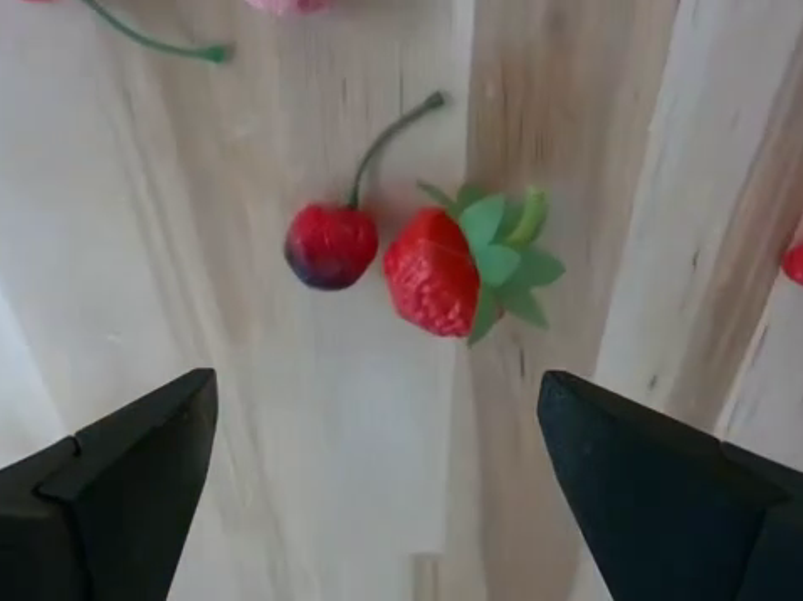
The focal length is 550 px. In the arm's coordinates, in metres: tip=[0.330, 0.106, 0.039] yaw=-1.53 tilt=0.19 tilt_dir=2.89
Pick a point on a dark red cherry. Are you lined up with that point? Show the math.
Dark red cherry: at (333, 245)
Spot straight below the gripper: (389, 306)
Offset right in the image ≈ -0.014 m
Offset up in the image ≈ 0.016 m
Image right, in the arm's axes = (cos(yaw), sin(yaw)) = (cos(-1.53), sin(-1.53)) = (0.041, -0.999)
Image up, in the arm's axes = (-sin(yaw), cos(yaw)) = (0.999, 0.041)
Move = offset right * image right + offset up * image up = -0.014 * (0.041, -0.999) + 0.016 * (0.999, 0.041) = (0.015, 0.015) m
Goal = tip + move = (0.330, 0.106) + (0.015, 0.015) = (0.345, 0.121) m
Length of the move = sqrt(0.015^2 + 0.015^2) = 0.021 m
Lined up (within 0.02 m)? 0.021 >= 0.02, so no
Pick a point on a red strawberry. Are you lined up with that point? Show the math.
Red strawberry: at (439, 272)
Spot straight below the gripper: (389, 306)
Offset right in the image ≈ 0.012 m
Offset up in the image ≈ 0.013 m
Image right, in the arm's axes = (cos(yaw), sin(yaw)) = (cos(-1.53), sin(-1.53)) = (0.041, -0.999)
Image up, in the arm's axes = (-sin(yaw), cos(yaw)) = (0.999, 0.041)
Move = offset right * image right + offset up * image up = 0.012 * (0.041, -0.999) + 0.013 * (0.999, 0.041) = (0.013, -0.011) m
Goal = tip + move = (0.330, 0.106) + (0.013, -0.011) = (0.343, 0.095) m
Length of the move = sqrt(0.013^2 + (-0.011)^2) = 0.017 m
Lined up (within 0.02 m)? 0.017 < 0.02, so yes
